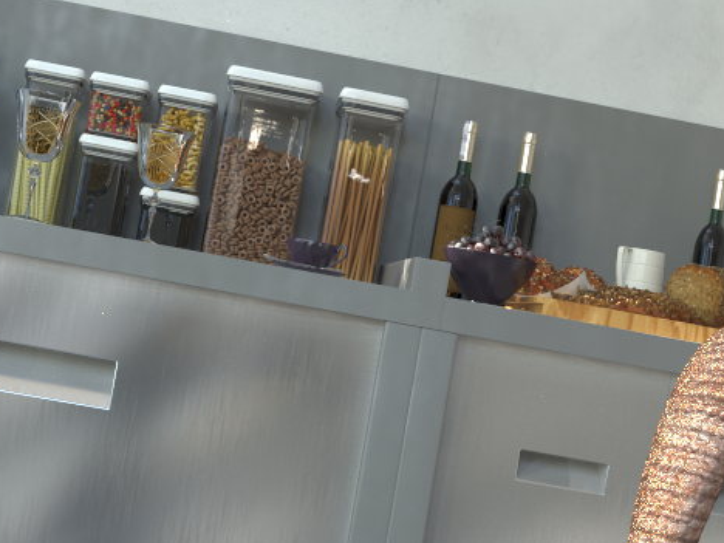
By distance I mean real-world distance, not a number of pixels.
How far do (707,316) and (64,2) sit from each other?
50.4 inches

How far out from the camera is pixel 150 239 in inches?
93.3

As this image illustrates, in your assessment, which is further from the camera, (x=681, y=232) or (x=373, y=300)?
(x=681, y=232)

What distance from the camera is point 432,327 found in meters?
1.98

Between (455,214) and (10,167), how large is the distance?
0.82 meters

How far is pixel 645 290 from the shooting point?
7.03 feet

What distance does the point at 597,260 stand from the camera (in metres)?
2.57

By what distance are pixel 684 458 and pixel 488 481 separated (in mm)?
1756

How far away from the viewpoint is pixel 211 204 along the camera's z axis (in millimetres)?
2390

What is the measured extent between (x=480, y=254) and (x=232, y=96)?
0.62m

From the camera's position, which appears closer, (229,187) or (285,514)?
(285,514)

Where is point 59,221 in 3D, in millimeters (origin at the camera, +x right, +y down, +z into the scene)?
(-543, -89, 2417)

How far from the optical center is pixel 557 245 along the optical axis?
2563 millimetres

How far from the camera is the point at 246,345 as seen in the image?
6.49 feet

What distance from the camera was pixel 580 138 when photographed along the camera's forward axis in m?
2.57

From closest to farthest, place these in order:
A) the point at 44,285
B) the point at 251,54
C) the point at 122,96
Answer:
1. the point at 44,285
2. the point at 122,96
3. the point at 251,54

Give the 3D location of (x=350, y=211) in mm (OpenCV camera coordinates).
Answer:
(-22, -108, 2411)

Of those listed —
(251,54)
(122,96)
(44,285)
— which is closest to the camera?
(44,285)

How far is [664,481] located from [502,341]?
5.64ft

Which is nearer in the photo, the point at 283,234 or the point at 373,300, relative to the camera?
the point at 373,300

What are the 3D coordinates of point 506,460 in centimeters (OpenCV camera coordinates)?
(21, 28, 201)

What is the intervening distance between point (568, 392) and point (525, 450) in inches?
4.8

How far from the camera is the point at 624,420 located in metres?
2.02
